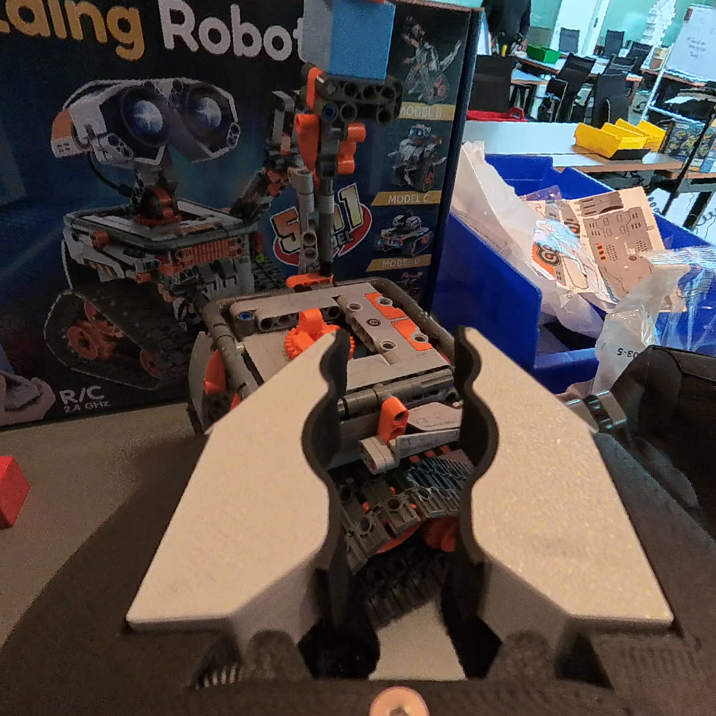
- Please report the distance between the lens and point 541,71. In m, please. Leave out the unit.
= 4.561
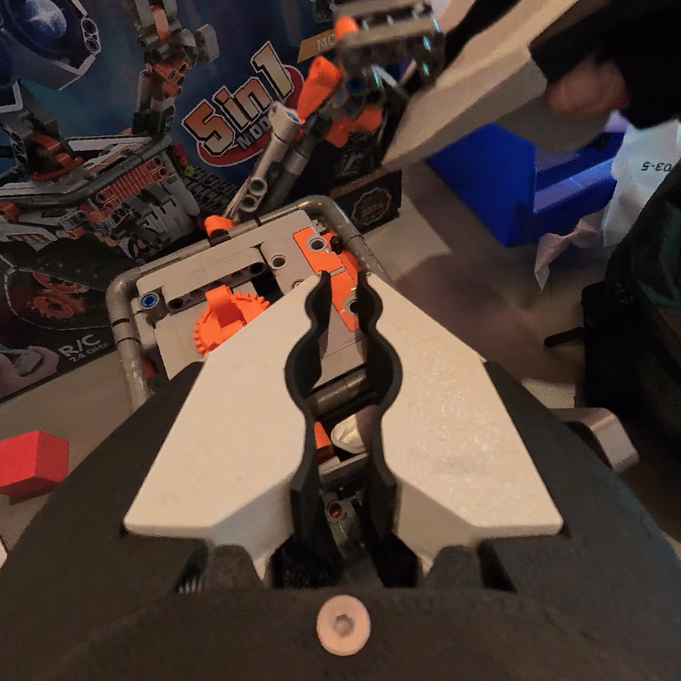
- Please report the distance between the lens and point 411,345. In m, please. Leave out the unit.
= 0.100
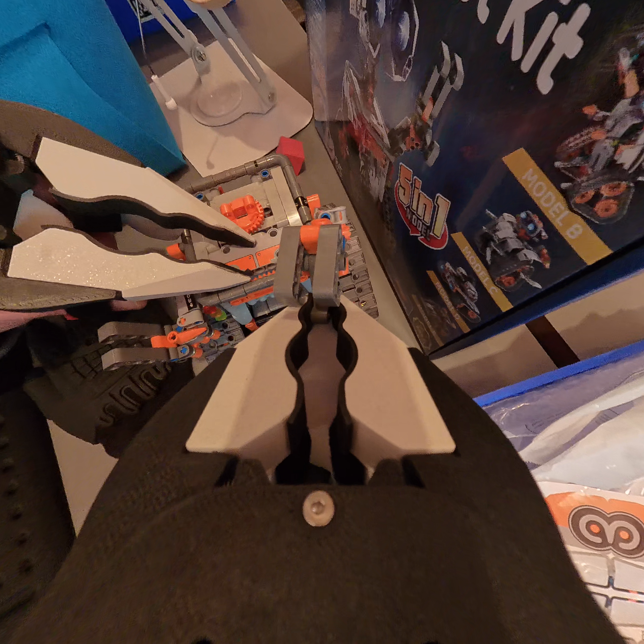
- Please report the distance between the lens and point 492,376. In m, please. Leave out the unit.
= 0.244
